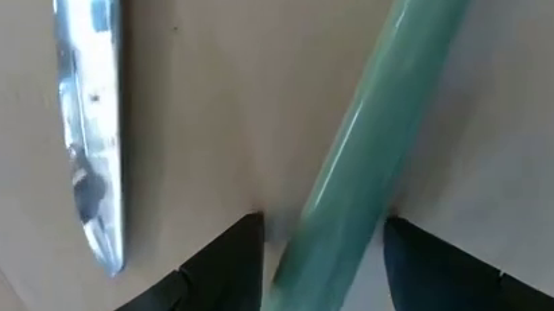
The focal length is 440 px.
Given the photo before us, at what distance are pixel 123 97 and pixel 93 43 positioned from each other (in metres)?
0.013

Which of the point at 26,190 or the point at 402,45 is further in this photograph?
the point at 26,190

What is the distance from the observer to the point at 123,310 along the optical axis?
0.207 feet

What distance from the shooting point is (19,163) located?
0.350 feet

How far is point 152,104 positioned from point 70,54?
0.020 meters

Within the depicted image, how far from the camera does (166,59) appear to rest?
0.097 metres

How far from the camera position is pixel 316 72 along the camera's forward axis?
9.7 centimetres

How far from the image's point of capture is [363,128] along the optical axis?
0.313 feet

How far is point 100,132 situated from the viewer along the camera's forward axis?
10.1 cm

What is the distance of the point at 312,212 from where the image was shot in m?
0.103

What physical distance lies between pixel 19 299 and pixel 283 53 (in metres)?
0.101

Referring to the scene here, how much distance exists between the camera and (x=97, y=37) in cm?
9.2

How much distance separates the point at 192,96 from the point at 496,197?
7.9 cm

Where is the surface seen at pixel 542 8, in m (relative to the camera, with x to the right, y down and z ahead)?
(0.056, -0.031, 0.092)

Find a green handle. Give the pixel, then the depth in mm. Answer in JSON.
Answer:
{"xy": [353, 203], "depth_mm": 100}

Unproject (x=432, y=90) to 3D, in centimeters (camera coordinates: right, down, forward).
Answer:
(3.4, -1.4, 9.5)

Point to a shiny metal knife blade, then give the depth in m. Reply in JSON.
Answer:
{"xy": [92, 109], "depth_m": 0.099}
